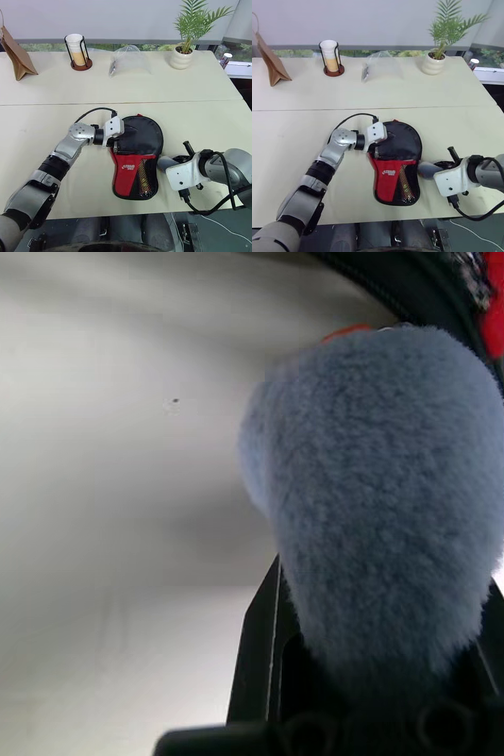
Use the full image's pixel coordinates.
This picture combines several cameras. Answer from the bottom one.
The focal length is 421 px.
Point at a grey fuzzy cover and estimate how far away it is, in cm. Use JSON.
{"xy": [384, 490], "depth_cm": 5.4}
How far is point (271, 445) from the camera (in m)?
0.06
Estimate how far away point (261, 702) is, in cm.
5.6
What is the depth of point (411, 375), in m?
0.06
